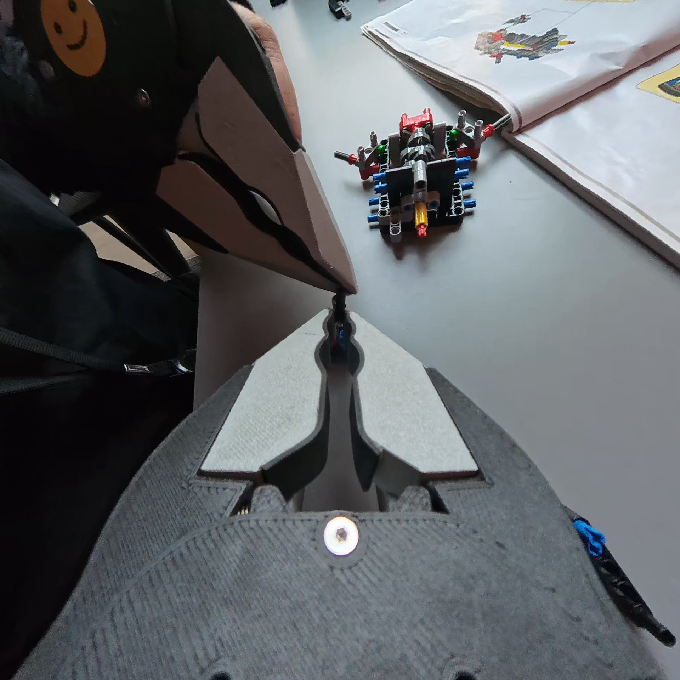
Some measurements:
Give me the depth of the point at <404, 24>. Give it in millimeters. The camera sees the point at <404, 24> at a depth of 304 millimeters.
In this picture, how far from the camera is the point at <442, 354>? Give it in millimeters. From the lens, the point at <442, 354> is about 160 millimeters away.
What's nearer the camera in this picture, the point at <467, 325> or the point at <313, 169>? Comparing the point at <467, 325> and the point at <313, 169>, the smaller distance from the camera belongs to the point at <313, 169>.
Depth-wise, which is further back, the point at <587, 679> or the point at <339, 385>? Ranking the point at <587, 679> and the point at <339, 385> by depth, the farther comes out as the point at <339, 385>.
